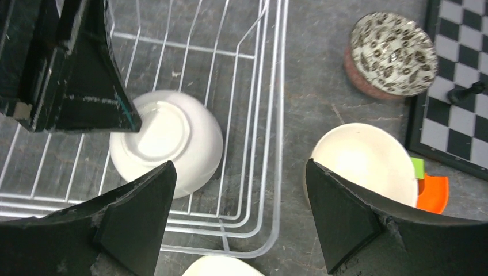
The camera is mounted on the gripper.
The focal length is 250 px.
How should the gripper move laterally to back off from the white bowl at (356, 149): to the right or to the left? left
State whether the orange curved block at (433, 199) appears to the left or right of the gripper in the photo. right
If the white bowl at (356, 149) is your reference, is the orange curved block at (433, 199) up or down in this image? down
